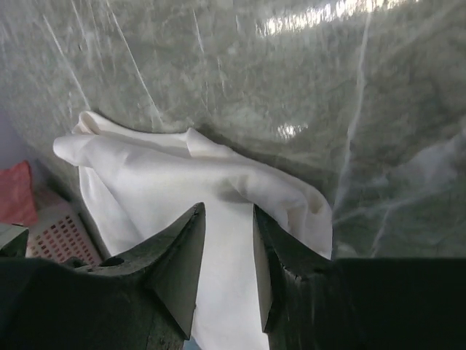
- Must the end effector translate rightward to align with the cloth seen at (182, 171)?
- no
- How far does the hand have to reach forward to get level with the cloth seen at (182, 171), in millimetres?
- Still 23 millimetres.
